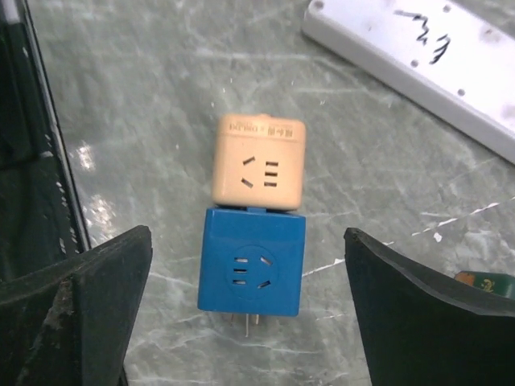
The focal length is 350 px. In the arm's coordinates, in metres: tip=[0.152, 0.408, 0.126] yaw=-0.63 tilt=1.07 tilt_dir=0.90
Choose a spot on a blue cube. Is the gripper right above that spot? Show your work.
Blue cube: pixel (254, 237)
Going straight down, the gripper lands at: (244, 242)
Error right in the picture ≈ 0.006 m
Error up in the picture ≈ 0.003 m
Picture right, in the arm's axes = (cos(yaw), sin(yaw)) = (cos(-0.63), sin(-0.63)) = (0.808, -0.589)
Picture up, in the arm's axes = (-sin(yaw), cos(yaw)) = (0.589, 0.808)
Move = error right * picture right + error up * picture up = 0.006 * (0.808, -0.589) + 0.003 * (0.589, 0.808) = (0.007, -0.001) m
Goal = tip + move = (0.152, 0.408) + (0.007, -0.001) = (0.159, 0.407) m
Distance to move = sqrt(0.007^2 + (-0.001)^2) = 0.007 m
Lined up (within 0.02 m)? 0.007 < 0.02, so yes
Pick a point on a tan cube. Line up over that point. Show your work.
Tan cube: pixel (261, 140)
Going straight down, the gripper lands at: (244, 242)
Error right in the picture ≈ 0.011 m
Error up in the picture ≈ 0.063 m
Picture right, in the arm's axes = (cos(yaw), sin(yaw)) = (cos(-0.63), sin(-0.63)) = (0.808, -0.589)
Picture up, in the arm's axes = (-sin(yaw), cos(yaw)) = (0.589, 0.808)
Move = error right * picture right + error up * picture up = 0.011 * (0.808, -0.589) + 0.063 * (0.589, 0.808) = (0.046, 0.044) m
Goal = tip + move = (0.152, 0.408) + (0.046, 0.044) = (0.198, 0.452) m
Distance to move = sqrt(0.046^2 + 0.044^2) = 0.064 m
Lined up before moving (within 0.02 m)? 0.064 >= 0.02, so no
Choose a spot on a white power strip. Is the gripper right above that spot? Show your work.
White power strip: pixel (467, 72)
Going straight down, the gripper lands at: (244, 242)
Error right in the picture ≈ 0.173 m
Error up in the picture ≈ 0.132 m
Picture right, in the arm's axes = (cos(yaw), sin(yaw)) = (cos(-0.63), sin(-0.63)) = (0.808, -0.589)
Picture up, in the arm's axes = (-sin(yaw), cos(yaw)) = (0.589, 0.808)
Move = error right * picture right + error up * picture up = 0.173 * (0.808, -0.589) + 0.132 * (0.589, 0.808) = (0.218, 0.005) m
Goal = tip + move = (0.152, 0.408) + (0.218, 0.005) = (0.370, 0.413) m
Distance to move = sqrt(0.218^2 + 0.005^2) = 0.218 m
Lined up (within 0.02 m)? 0.218 >= 0.02, so no
